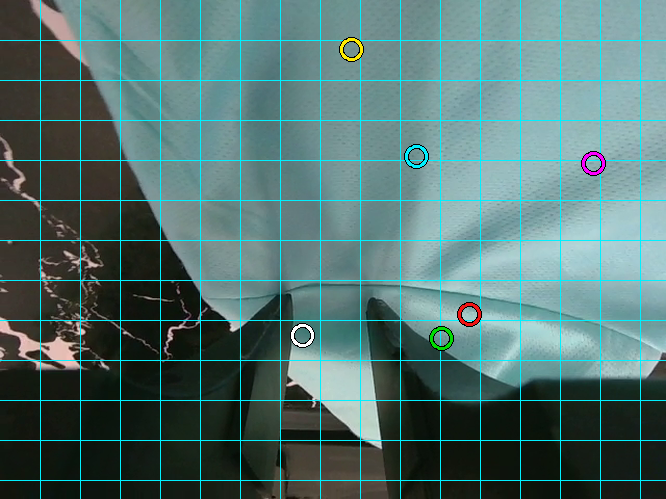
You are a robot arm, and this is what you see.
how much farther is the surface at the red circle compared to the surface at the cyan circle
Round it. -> 3 centimeters
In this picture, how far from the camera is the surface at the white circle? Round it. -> 16 centimeters
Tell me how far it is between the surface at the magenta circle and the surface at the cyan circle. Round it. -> 5 centimeters
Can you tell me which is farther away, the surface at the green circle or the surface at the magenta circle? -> the surface at the green circle
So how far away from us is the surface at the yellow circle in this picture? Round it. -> 10 centimeters
